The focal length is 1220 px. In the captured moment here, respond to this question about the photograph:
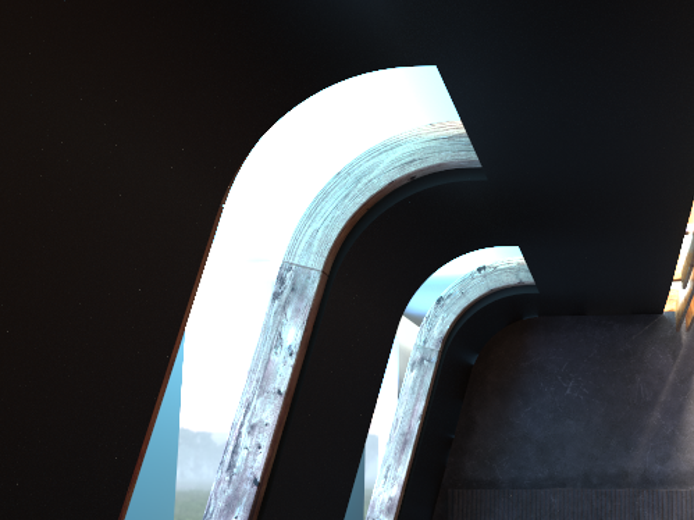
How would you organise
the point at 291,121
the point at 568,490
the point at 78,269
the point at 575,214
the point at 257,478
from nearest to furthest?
the point at 78,269, the point at 257,478, the point at 575,214, the point at 291,121, the point at 568,490

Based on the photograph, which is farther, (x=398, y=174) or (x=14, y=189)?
(x=398, y=174)

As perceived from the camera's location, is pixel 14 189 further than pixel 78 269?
No

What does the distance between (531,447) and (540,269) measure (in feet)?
8.94

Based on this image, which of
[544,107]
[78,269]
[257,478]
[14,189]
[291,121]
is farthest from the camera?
[291,121]

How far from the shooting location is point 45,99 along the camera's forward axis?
2.60 meters

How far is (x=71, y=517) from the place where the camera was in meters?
3.29

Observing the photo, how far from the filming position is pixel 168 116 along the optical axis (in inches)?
124

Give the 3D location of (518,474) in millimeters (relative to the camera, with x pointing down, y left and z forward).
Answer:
(1657, -1330, 9564)

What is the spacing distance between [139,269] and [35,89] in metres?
0.81

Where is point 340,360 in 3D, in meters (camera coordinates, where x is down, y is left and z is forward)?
(0.45, 0.03, 5.56)

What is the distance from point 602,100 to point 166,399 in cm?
349

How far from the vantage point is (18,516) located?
9.88 feet

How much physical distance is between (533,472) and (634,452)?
2.62ft

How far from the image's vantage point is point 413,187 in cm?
510

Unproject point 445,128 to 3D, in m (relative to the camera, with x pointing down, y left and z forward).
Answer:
(-0.54, -0.41, 5.01)

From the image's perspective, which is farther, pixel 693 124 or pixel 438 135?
pixel 438 135

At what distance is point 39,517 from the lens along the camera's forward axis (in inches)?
123

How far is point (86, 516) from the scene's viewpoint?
3380mm

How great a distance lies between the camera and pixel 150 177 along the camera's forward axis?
3.19 metres

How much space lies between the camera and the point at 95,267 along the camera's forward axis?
119 inches

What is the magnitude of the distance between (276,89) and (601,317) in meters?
6.57

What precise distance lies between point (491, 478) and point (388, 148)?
513cm
